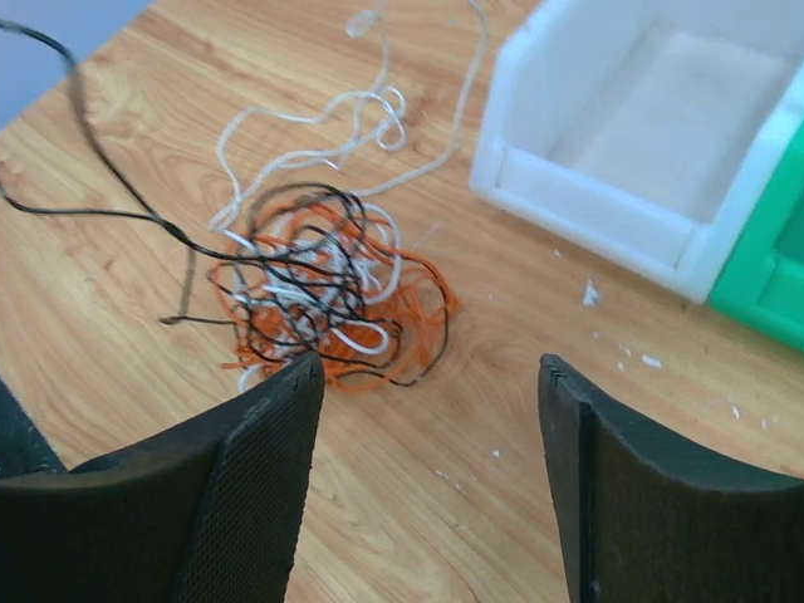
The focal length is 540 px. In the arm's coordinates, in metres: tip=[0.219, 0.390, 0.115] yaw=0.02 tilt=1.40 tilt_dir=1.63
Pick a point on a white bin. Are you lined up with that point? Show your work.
White bin: pixel (652, 97)
Spot straight below the gripper: (491, 457)
Gap right in the image ≈ 0.099 m
Gap up in the image ≈ 0.191 m
Image right, in the arm's axes = (cos(yaw), sin(yaw)) = (cos(0.02), sin(0.02)) = (1.000, 0.020)
Image up, in the arm's axes = (-sin(yaw), cos(yaw)) = (-0.020, 1.000)
Move = gap right × image right + gap up × image up = 0.099 × (1.000, 0.020) + 0.191 × (-0.020, 1.000) = (0.095, 0.193) m
Goal = tip + move = (0.219, 0.390) + (0.095, 0.193) = (0.314, 0.583) m
Distance to move = √(0.095² + 0.193²) = 0.215 m
Lined up (within 0.02 m)? 0.215 ≥ 0.02, so no
